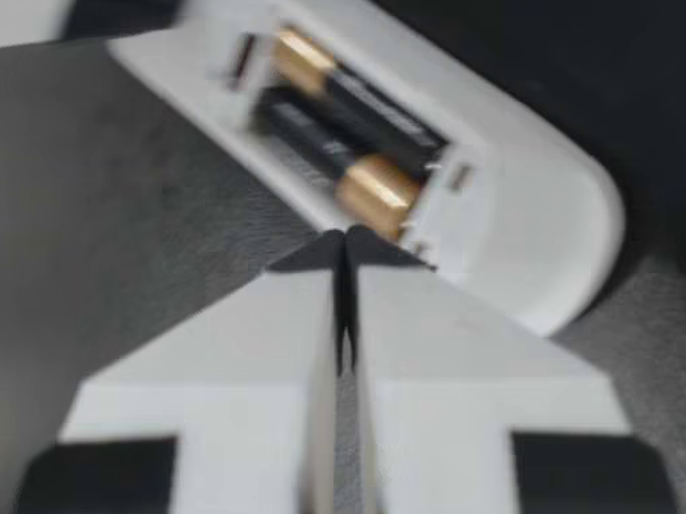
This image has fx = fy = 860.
Estimate depth: point (x=403, y=358). (in centimetres)
7.3 cm
Point (x=133, y=343) vs point (x=228, y=455): how much deeper into the scene is the first, in centimetres?
21.8 cm
Point (x=51, y=301) closer than point (x=192, y=273)? (Y/N)
N
Calculate the distance from point (x=403, y=358) to point (x=51, y=301). (in centimetres)
25.4 cm
Give me the difference in range between point (x=192, y=263) and point (x=466, y=430), the first being farther. (in centimetres)
19.3 cm
